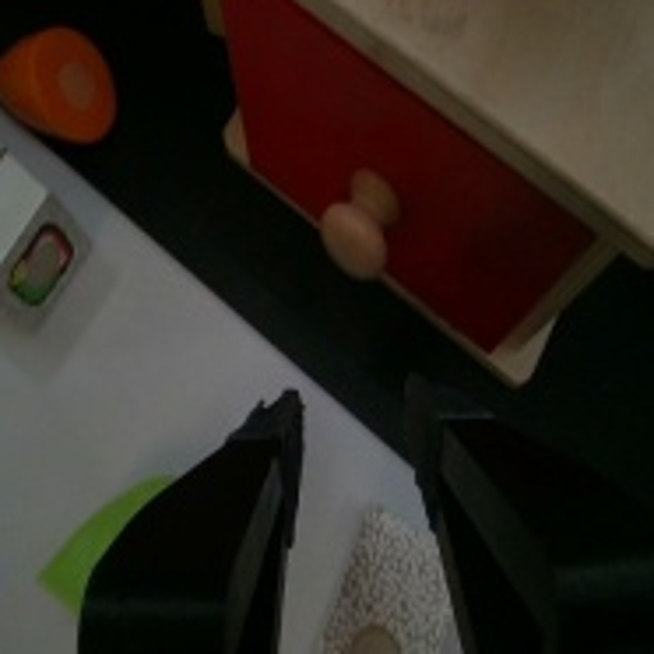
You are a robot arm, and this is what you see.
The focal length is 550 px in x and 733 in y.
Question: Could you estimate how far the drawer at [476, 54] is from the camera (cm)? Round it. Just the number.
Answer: 11

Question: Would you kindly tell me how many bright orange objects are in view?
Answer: There is one bright orange object in view.

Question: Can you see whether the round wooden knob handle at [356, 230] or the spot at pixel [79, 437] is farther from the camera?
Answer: spot at pixel [79, 437]

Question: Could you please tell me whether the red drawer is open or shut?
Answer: The red drawer is shut.

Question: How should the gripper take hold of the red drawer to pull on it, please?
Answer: Grip the wooden knob and pull straight.

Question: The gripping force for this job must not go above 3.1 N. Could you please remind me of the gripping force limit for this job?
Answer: The gripping force limit is 3.1 N.

